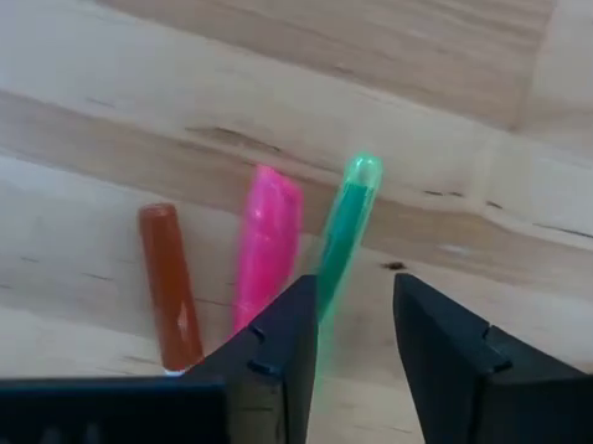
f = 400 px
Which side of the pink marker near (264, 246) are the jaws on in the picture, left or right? right
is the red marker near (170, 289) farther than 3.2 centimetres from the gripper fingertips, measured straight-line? Yes.
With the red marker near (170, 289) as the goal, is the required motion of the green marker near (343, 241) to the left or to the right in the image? left
